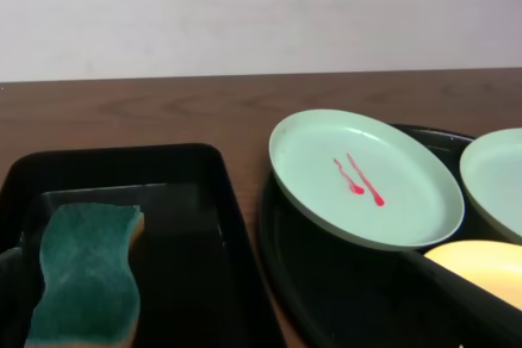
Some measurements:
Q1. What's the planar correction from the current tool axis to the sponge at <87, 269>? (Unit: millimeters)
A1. left 85 mm, down 125 mm

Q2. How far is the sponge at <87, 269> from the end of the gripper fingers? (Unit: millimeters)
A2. 194 mm

